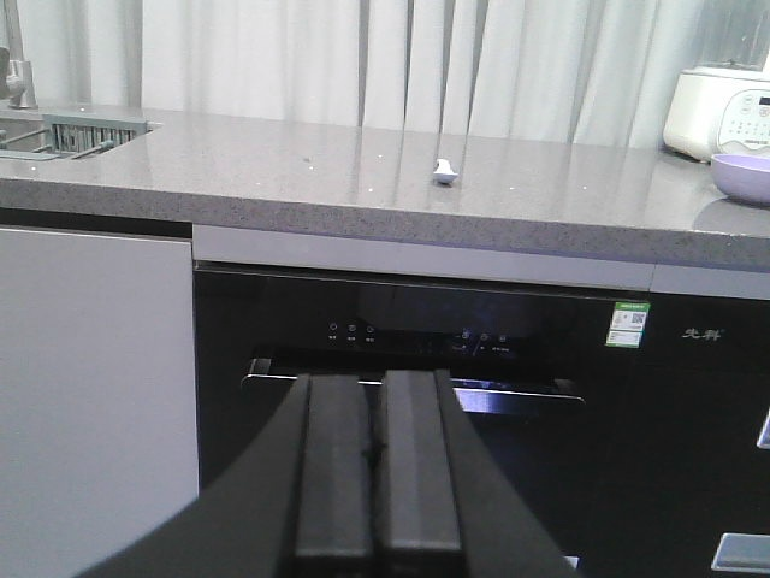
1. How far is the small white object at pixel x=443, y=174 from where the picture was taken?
roughly 86.3cm
